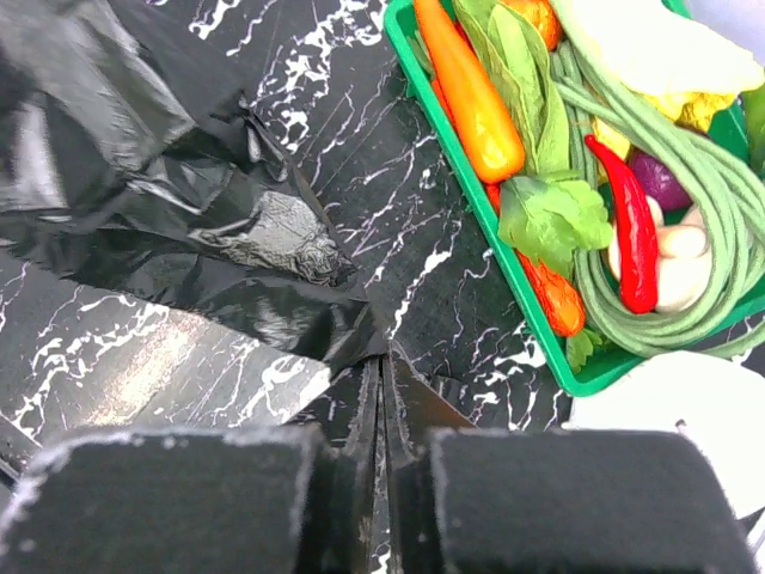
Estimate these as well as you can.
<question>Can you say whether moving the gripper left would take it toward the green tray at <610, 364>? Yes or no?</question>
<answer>No</answer>
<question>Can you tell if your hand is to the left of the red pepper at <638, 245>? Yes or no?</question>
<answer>Yes</answer>
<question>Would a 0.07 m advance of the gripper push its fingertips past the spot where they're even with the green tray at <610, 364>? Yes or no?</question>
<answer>No</answer>
